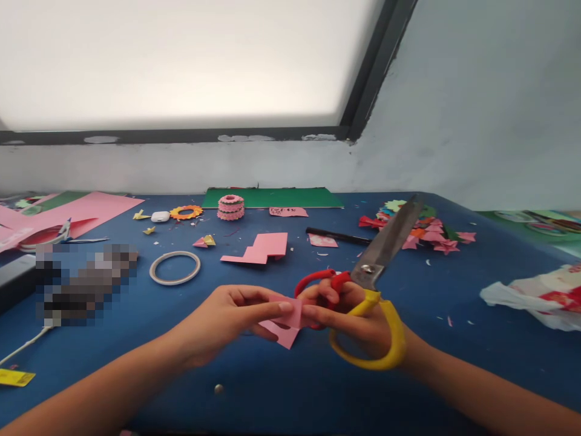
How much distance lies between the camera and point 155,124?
1.458 ft

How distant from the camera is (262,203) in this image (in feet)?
1.838

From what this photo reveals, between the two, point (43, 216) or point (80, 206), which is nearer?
point (43, 216)

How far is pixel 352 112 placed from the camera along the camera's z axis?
57.0 cm

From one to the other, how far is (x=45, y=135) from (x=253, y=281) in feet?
2.459

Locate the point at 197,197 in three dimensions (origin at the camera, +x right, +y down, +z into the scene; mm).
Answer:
(-289, -89, 566)

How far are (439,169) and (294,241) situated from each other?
0.586 metres

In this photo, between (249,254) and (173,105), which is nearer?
(249,254)

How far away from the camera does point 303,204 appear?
0.588 metres

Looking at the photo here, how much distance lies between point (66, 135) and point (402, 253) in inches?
35.65

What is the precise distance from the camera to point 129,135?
1.451 feet

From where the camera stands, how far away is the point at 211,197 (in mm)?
557

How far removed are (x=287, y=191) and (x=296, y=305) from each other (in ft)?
1.697

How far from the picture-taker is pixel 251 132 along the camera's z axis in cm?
52.8

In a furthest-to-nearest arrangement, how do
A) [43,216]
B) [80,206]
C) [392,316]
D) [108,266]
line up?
[80,206]
[43,216]
[108,266]
[392,316]

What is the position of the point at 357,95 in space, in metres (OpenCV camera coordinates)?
(0.153, -0.395, 0.547)

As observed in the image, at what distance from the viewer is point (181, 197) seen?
0.549 meters

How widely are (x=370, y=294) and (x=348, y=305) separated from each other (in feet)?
0.125

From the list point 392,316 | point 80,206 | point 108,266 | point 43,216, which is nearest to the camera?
point 392,316

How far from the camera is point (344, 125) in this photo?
599mm

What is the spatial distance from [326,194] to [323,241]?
0.882 feet

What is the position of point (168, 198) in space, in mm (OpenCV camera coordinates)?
(-373, -81, 537)

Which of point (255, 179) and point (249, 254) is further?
point (255, 179)
